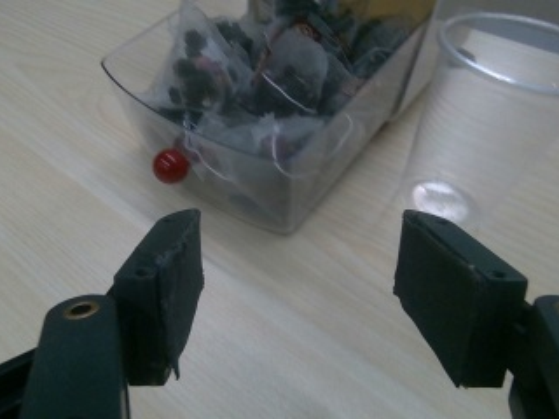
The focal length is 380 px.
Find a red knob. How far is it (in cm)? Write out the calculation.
Pixel: (168, 166)
Opposite edges: (158, 179), (183, 154)
Size in the image = sqrt((183 - 158)**2 + (179 - 154)**2) = 35 px
True size ~ 1.7 cm
Depth = focal length * true size / size in the image = 380 * 1.7 / 35 = 18.5 cm
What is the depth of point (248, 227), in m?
0.202
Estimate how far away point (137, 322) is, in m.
0.070
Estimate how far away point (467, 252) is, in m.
0.076
